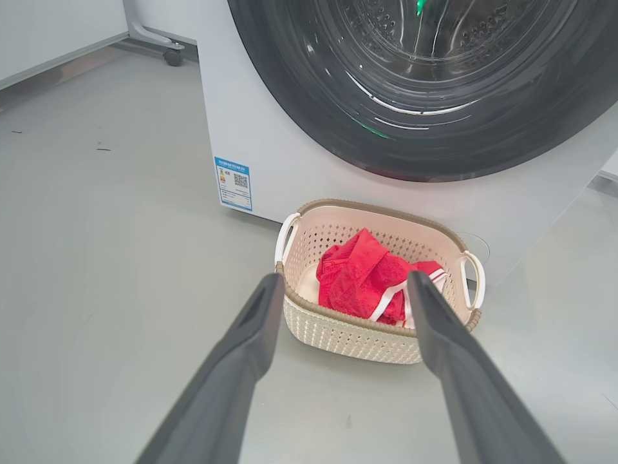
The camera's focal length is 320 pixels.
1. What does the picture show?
A gripper reaches toward a cream basket holding red fabric, on a grey floor in front of a white washing machine.
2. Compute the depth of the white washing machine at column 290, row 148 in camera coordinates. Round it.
21 inches
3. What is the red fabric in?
A cream basket
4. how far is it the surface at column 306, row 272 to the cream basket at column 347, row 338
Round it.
6 inches
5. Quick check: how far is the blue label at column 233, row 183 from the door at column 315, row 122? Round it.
9 inches
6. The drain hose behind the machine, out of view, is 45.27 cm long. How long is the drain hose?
45.27 cm
